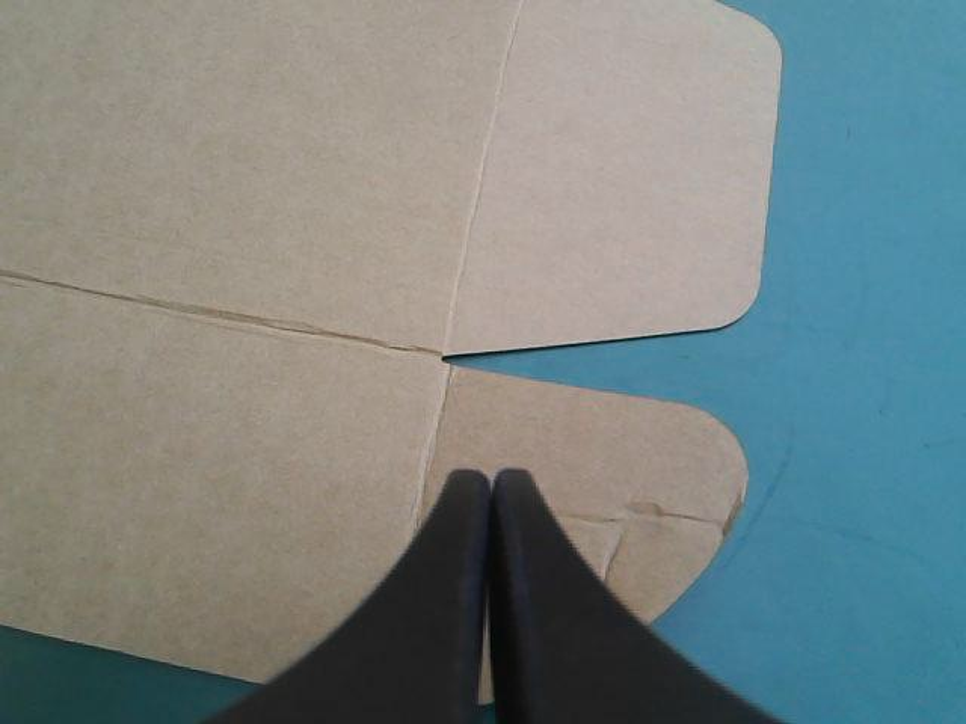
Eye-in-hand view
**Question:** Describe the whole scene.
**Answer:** A piece of brown cardboard with creases and two rounded flaps lies on a blue-green surface. The upper flap looks smooth, while the lower one is creased and worn near its edge. Dark gripper fingers reach in from the bottom of the view, over part of the cardboard.

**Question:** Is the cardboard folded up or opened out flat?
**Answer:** Opened out flat

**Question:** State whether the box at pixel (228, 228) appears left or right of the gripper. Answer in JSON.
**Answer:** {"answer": "left"}

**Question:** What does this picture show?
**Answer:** It shows a dark gripper above a creased sheet of brown cardboard with rounded flaps on a blue-green surface.

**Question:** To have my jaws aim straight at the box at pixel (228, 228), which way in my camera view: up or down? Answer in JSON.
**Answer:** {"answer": "up"}

